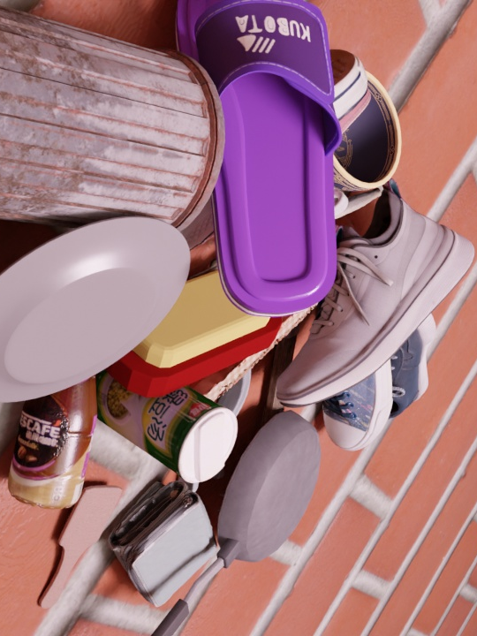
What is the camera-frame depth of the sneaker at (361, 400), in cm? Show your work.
Edges: (324, 428), (392, 384)
Real size across the line of sight ~ 9.4 cm
Size in the image = sqrt((392 - 324)**2 + (428 - 384)**2) = 81 px
Focal length ~ 810 px
Distance = focal length * real size / size in the image = 810 * 9.4 / 81 = 94.0 cm
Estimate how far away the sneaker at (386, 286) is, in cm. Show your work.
Edges: (439, 223), (279, 401)
Real size across the line of sight ~ 24.7 cm
Size in the image = sqrt((439 - 279)**2 + (401 - 223)**2) = 239 px
Distance = focal length * real size / size in the image = 810 * 24.7 / 239 = 83.7 cm
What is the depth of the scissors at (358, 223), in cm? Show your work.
Edges: (190, 257), (374, 210)
Real size across the line of sight ~ 18.1 cm
Size in the image = sqrt((374 - 190)**2 + (257 - 210)**2) = 190 px
Distance = focal length * real size / size in the image = 810 * 18.1 / 190 = 77.2 cm
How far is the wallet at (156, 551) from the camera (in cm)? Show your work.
Edges: (125, 571), (201, 499)
Real size across the line of sight ~ 10.8 cm
Size in the image = sqrt((201 - 125)**2 + (571 - 499)**2) = 105 px
Distance = focal length * real size / size in the image = 810 * 10.8 / 105 = 83.3 cm
